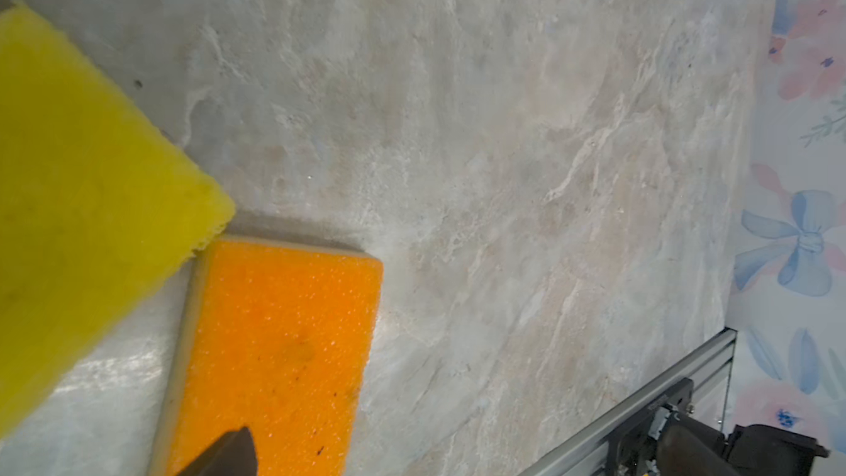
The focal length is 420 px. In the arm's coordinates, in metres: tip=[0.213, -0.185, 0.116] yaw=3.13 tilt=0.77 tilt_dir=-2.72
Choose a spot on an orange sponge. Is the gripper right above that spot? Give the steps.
Orange sponge: at (283, 303)
Spot straight below the gripper: (295, 323)
Gap right in the picture ~ -0.003 m
Gap up in the picture ~ 0.008 m
Picture right, in the arm's axes = (cos(yaw), sin(yaw)) = (cos(3.13), sin(3.13)) = (-1.000, 0.012)
Picture up, in the arm's axes = (-sin(yaw), cos(yaw)) = (-0.012, -1.000)
Move = gap right * picture right + gap up * picture up = -0.003 * (-1.000, 0.012) + 0.008 * (-0.012, -1.000) = (0.003, -0.008) m
Goal = tip + move = (0.213, -0.185) + (0.003, -0.008) = (0.216, -0.193) m
Length of the move = sqrt(0.003**2 + (-0.008)**2) = 0.009 m
Lined up (within 0.02 m)? 0.009 < 0.02, so yes
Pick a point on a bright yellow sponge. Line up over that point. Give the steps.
Bright yellow sponge: at (35, 206)
Spot straight below the gripper: (295, 323)
Gap right in the picture ~ -0.064 m
Gap up in the picture ~ 0.049 m
Picture right, in the arm's axes = (cos(yaw), sin(yaw)) = (cos(3.13), sin(3.13)) = (-1.000, 0.012)
Picture up, in the arm's axes = (-sin(yaw), cos(yaw)) = (-0.012, -1.000)
Move = gap right * picture right + gap up * picture up = -0.064 * (-1.000, 0.012) + 0.049 * (-0.012, -1.000) = (0.063, -0.050) m
Goal = tip + move = (0.213, -0.185) + (0.063, -0.050) = (0.276, -0.235) m
Length of the move = sqrt(0.063**2 + (-0.050)**2) = 0.080 m
Lined up to begin with (within 0.02 m)? 0.080 >= 0.02, so no
